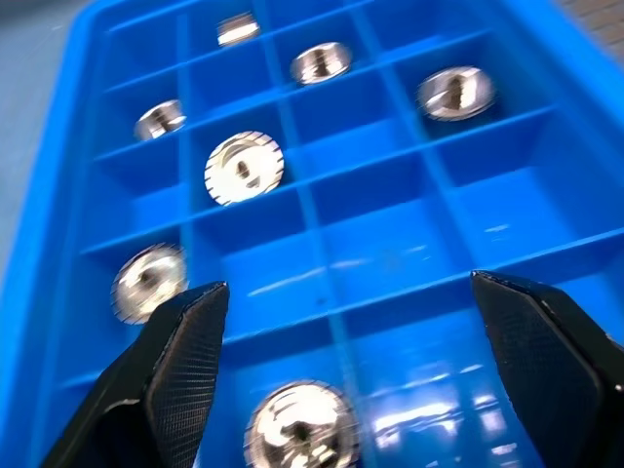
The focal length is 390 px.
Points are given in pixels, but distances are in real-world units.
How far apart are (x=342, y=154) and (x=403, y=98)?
4.2 centimetres

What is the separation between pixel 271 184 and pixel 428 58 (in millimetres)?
98

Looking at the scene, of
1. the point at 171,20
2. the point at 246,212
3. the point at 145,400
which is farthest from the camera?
the point at 171,20

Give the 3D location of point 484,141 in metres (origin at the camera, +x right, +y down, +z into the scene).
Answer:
(0.071, -0.039, 0.162)

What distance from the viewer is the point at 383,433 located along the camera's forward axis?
143 millimetres

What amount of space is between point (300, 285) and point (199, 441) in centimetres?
10.3

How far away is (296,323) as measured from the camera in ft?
0.446

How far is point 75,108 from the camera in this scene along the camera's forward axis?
7.66 inches

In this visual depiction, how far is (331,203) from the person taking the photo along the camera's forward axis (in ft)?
0.584

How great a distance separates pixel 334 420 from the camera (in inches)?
4.93

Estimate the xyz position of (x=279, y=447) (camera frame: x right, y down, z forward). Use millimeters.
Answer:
(-11, 69, 125)

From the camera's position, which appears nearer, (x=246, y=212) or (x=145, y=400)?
(x=145, y=400)

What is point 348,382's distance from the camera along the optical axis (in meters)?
0.131

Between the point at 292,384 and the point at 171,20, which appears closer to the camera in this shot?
the point at 292,384

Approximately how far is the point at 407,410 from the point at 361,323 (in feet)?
0.120

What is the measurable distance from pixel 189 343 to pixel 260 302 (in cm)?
10.4

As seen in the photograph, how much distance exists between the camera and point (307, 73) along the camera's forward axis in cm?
21.3

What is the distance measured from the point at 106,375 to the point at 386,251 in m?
0.133

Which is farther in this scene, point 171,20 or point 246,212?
point 171,20

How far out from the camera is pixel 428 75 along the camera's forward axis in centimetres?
19.4

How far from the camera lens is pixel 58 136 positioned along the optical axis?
0.181 meters

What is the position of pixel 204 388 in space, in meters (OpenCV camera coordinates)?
(-0.024, 0.033, 0.083)

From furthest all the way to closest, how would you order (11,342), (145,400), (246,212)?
(246,212) > (11,342) > (145,400)
